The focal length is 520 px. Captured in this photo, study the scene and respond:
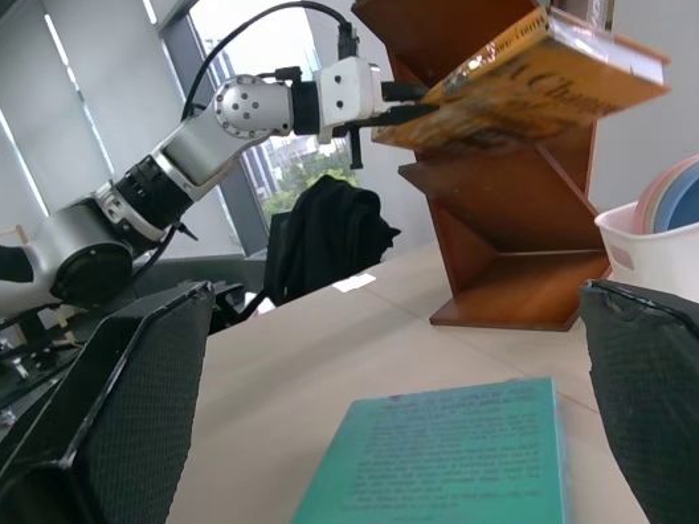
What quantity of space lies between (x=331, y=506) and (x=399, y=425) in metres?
0.08

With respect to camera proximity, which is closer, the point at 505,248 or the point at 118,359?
the point at 118,359

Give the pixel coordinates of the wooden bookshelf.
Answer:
(495, 212)

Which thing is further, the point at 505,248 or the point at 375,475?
the point at 505,248

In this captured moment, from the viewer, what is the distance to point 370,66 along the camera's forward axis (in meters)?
0.39

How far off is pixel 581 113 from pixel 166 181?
0.33 meters

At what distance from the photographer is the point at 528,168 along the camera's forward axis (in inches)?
18.36

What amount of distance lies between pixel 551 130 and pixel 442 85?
108 mm

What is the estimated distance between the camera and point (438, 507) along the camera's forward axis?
0.28 m

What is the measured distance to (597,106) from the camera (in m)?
0.38

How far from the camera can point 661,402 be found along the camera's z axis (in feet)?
0.24

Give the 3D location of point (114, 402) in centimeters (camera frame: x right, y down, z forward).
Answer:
(-2.9, 1.7, 6.4)

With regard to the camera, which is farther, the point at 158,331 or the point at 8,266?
the point at 8,266

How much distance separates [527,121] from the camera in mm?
405

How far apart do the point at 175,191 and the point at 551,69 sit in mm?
293

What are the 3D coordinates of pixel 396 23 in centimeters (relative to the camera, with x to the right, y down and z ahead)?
(4.5, -22.8, 48.7)

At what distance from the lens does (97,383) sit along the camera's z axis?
0.07m

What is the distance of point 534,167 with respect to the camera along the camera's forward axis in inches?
18.16
